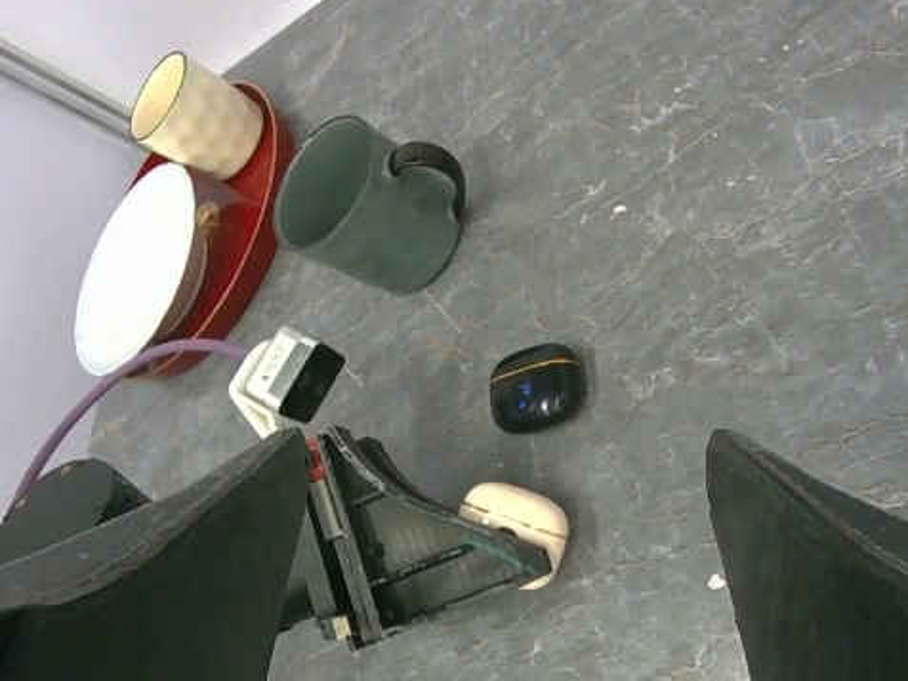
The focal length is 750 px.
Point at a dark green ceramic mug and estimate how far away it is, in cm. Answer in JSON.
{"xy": [369, 203], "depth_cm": 42.2}
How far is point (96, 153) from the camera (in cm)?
88.6
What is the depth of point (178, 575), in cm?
9.3
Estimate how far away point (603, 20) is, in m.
0.468
